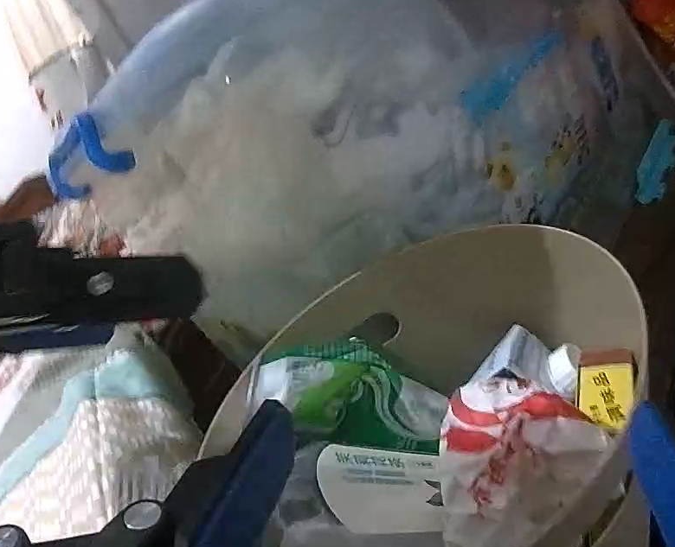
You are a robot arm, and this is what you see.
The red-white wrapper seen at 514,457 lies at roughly 155 millimeters from the camera.
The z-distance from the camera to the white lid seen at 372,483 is 198 millimeters.
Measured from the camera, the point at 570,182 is 436 millimeters away.
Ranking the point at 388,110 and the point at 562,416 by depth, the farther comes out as the point at 388,110.
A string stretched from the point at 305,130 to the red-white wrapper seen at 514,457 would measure 198 millimeters.
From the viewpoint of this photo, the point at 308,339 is 308 millimeters away.
